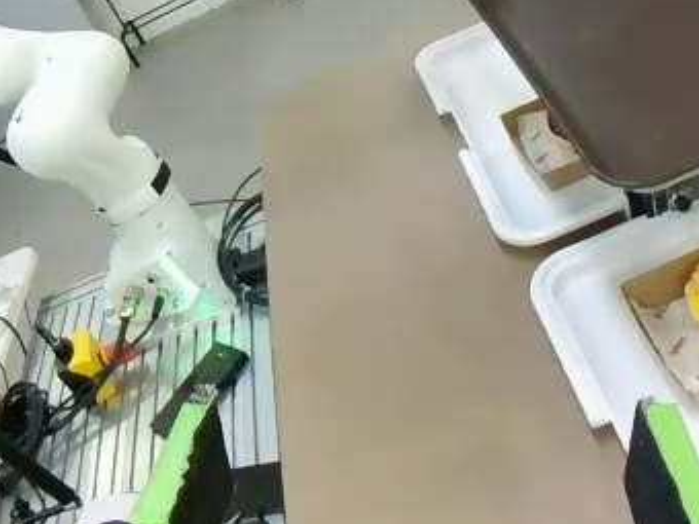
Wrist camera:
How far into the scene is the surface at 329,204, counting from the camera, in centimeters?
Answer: ~89.1 centimeters.
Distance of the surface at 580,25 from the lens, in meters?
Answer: ~0.588 meters.
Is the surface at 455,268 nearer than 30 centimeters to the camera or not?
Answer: No.
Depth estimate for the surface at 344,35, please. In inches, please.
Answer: ~128.4 inches.
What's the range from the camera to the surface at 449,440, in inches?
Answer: ~23.3 inches.
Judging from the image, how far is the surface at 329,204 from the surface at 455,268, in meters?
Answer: ~0.222 meters.
